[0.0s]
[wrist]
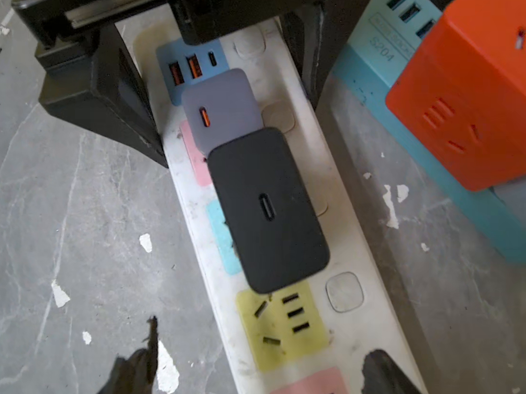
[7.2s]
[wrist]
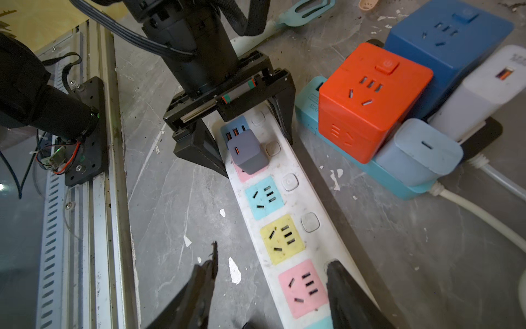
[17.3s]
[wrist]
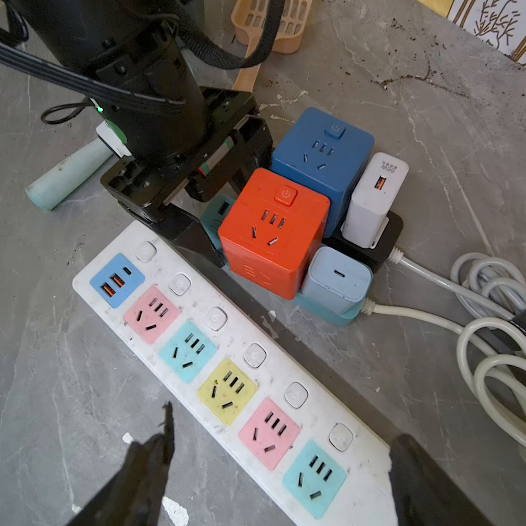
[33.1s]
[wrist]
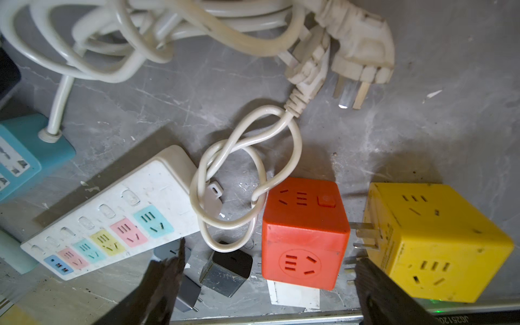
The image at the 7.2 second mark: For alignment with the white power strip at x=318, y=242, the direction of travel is right.
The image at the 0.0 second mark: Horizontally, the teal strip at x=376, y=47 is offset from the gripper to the right.
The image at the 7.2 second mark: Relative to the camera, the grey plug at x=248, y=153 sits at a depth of 176 mm.
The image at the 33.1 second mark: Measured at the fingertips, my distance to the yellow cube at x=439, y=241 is 105 mm.
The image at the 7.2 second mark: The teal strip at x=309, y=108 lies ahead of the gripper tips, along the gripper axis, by 156 mm.
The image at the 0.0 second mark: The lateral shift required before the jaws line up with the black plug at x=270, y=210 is 5 mm to the right.
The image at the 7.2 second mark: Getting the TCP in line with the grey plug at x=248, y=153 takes 19 mm to the left and 19 mm up.
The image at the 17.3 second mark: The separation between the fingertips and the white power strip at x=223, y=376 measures 145 mm.
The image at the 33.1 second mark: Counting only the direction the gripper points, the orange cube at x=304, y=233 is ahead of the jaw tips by 28 mm.
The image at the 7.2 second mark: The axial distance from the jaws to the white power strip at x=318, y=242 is 60 mm.
